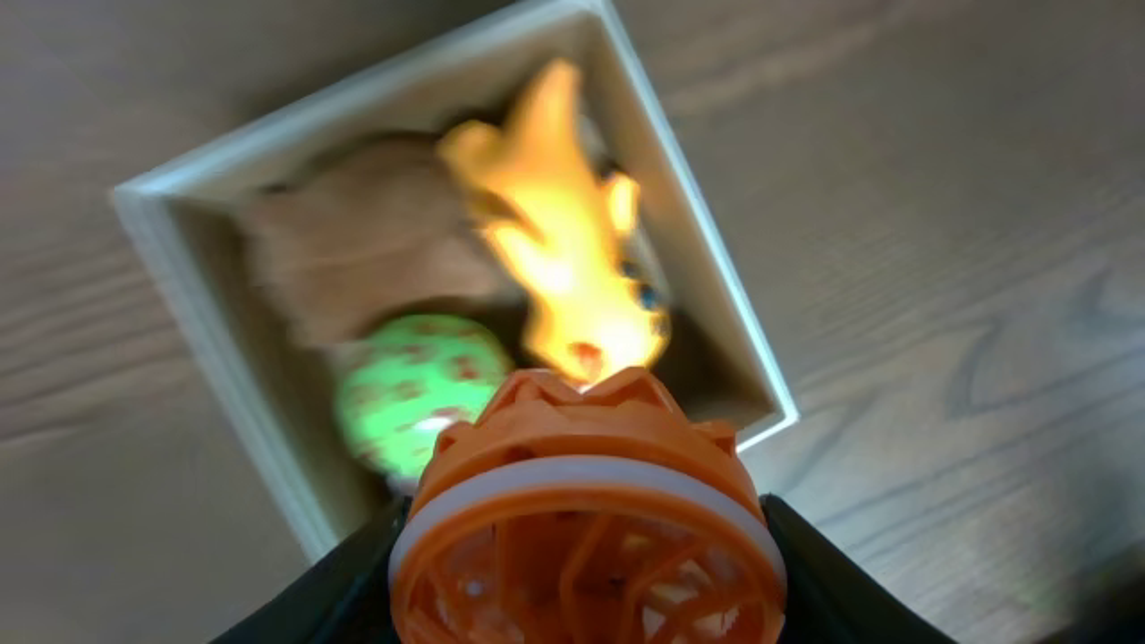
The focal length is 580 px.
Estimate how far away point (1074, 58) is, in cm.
33.8
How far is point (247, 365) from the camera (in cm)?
22.0
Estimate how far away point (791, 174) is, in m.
0.327
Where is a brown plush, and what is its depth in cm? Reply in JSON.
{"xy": [367, 249], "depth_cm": 22.8}
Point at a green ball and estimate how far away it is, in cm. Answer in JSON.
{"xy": [426, 376], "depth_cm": 21.5}
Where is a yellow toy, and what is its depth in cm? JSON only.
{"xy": [555, 215], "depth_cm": 24.7}
